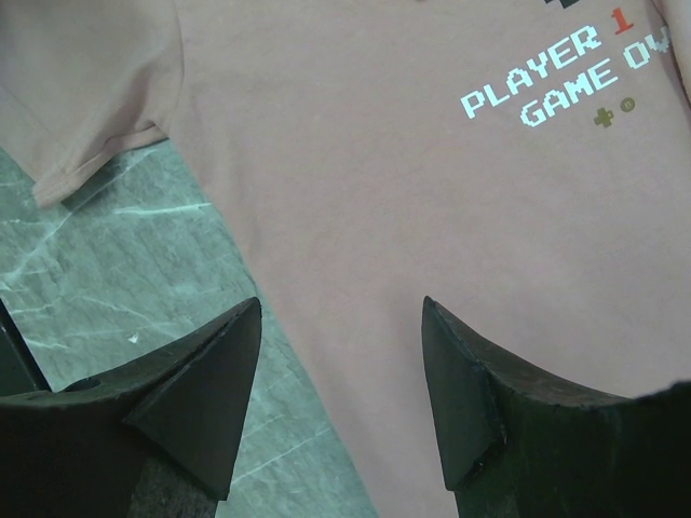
depth at the t-shirt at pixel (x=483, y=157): 24.1 cm.
lateral gap from the gripper to the t-shirt: Right by 7.8 cm.
